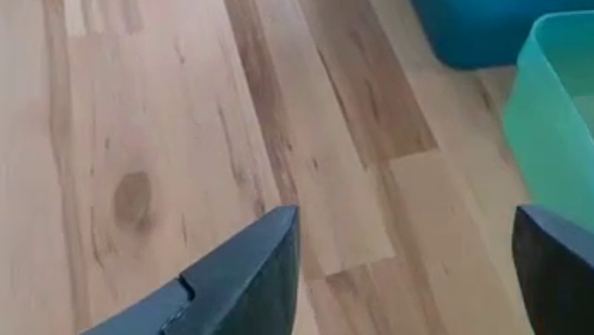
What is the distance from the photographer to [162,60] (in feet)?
1.017

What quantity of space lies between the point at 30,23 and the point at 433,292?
25.9cm

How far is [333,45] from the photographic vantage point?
321 mm

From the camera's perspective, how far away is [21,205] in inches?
10.45

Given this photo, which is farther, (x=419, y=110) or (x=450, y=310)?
(x=419, y=110)

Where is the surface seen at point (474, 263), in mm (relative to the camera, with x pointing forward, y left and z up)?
(257, -84, -45)

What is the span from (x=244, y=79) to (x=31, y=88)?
0.352 ft

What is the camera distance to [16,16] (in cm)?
32.2

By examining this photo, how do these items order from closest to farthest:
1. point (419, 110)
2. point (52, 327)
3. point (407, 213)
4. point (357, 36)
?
point (52, 327)
point (407, 213)
point (419, 110)
point (357, 36)

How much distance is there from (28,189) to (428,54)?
0.724ft

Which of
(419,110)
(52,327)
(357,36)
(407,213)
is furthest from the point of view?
(357,36)

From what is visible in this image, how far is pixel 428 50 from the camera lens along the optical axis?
322mm

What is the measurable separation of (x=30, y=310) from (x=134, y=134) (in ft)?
0.297

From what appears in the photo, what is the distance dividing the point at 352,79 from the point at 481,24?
77 mm

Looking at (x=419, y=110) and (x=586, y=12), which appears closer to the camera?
(x=586, y=12)

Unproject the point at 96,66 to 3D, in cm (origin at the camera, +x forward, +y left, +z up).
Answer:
(30.7, 10.5, 5.5)

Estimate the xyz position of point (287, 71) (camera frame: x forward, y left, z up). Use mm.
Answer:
(310, 4, 54)

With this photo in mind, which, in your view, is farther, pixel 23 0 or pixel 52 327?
pixel 23 0

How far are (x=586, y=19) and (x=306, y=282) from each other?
0.182m

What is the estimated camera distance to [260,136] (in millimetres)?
288

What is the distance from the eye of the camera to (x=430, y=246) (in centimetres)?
26.0

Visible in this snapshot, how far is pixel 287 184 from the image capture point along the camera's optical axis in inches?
10.82

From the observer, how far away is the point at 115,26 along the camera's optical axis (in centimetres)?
32.2
